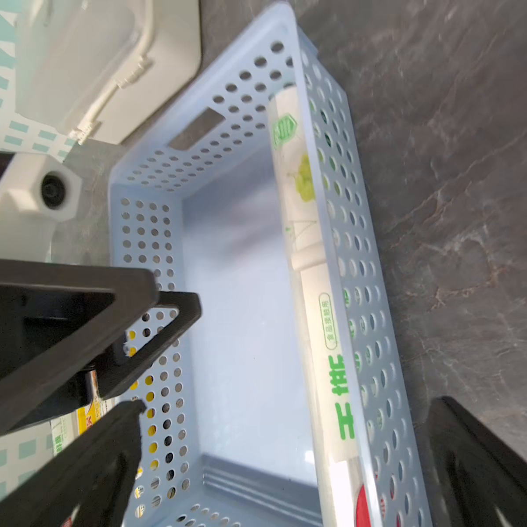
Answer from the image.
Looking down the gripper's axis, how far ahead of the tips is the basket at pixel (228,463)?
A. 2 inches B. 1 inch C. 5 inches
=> C
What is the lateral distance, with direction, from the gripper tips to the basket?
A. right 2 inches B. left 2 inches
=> B
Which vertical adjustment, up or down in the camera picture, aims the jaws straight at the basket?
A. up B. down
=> B
